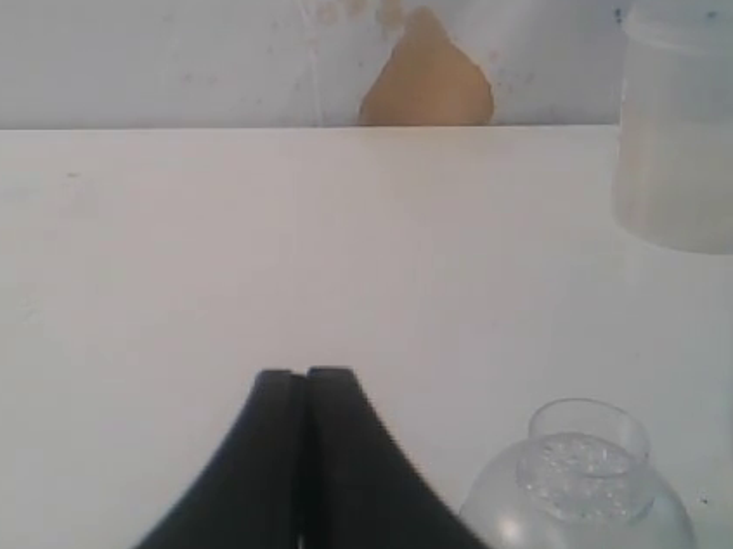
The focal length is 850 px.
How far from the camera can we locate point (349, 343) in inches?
18.01

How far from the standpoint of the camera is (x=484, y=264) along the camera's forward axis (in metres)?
0.527

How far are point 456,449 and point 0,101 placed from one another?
1.680 feet

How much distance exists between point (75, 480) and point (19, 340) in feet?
0.383

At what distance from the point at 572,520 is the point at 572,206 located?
33.0 centimetres

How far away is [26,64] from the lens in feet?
2.218

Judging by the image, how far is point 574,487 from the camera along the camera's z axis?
0.298 metres

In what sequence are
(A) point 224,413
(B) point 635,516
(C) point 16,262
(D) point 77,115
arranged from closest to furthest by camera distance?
(B) point 635,516 < (A) point 224,413 < (C) point 16,262 < (D) point 77,115

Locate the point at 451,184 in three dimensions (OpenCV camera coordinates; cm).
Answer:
(6.1, -6.5, 61.9)

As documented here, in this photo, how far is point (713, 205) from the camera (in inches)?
20.69

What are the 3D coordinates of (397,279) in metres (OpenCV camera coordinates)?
(0.018, 0.003, 0.511)

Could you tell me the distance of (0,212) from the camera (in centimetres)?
58.2

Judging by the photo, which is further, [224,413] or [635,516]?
[224,413]

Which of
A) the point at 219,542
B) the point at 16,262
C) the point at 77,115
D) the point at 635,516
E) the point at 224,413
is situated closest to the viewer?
the point at 219,542

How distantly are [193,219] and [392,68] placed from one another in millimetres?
218

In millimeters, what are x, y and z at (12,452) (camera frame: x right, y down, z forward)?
(-161, 81, 388)

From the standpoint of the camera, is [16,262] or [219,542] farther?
[16,262]

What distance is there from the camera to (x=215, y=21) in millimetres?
656

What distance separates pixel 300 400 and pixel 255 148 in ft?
1.920

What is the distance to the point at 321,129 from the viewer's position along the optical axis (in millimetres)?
706

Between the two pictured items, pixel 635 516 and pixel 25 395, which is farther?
pixel 25 395

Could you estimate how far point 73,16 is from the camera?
652 millimetres

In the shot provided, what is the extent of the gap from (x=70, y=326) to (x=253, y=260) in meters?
0.118
